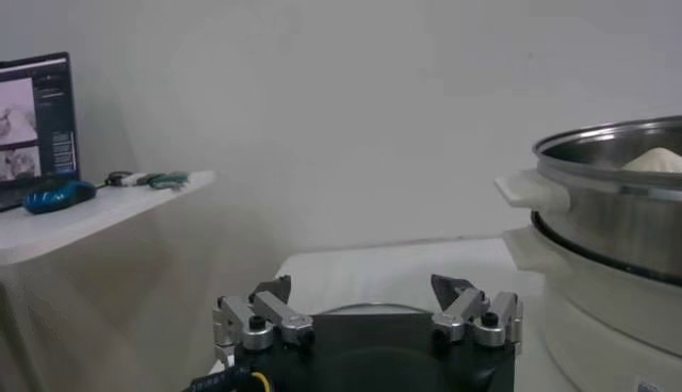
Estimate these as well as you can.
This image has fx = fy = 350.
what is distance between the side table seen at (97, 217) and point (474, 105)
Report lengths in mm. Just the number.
594
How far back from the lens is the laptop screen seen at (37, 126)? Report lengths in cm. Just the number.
66
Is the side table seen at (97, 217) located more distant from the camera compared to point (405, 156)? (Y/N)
N
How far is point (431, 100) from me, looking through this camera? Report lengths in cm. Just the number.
64
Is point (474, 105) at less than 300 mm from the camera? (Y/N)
N
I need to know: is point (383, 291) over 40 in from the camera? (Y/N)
N
